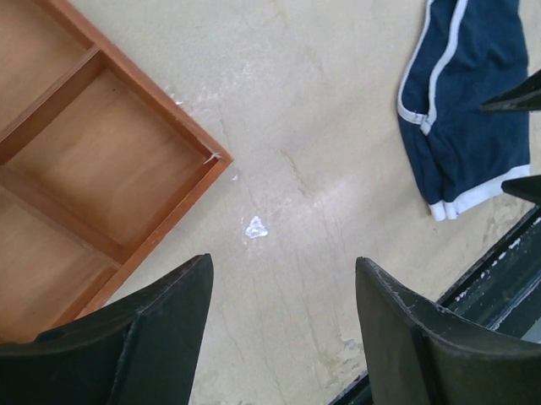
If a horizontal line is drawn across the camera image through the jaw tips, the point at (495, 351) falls below it.
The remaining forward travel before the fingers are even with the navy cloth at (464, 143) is 191 millimetres.
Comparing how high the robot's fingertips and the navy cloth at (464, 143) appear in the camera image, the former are lower.
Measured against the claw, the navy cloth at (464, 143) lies right.
